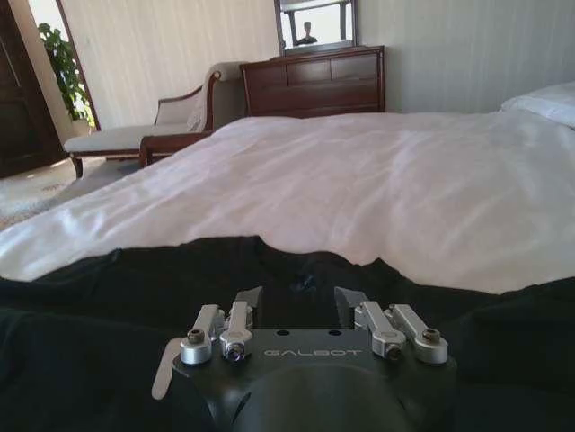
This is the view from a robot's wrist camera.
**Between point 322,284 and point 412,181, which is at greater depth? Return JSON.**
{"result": "point 412,181"}

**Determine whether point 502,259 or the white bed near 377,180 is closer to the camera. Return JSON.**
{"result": "point 502,259"}

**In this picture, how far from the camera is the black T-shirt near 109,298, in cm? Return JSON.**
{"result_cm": 36.8}

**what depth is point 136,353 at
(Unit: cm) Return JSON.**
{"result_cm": 27.8}

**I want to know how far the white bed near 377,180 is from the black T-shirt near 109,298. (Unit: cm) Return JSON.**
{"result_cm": 45.2}

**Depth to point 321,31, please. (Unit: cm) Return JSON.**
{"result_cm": 299.0}

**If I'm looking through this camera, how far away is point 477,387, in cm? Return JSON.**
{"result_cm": 23.7}

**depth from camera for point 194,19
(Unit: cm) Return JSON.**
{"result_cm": 328.3}

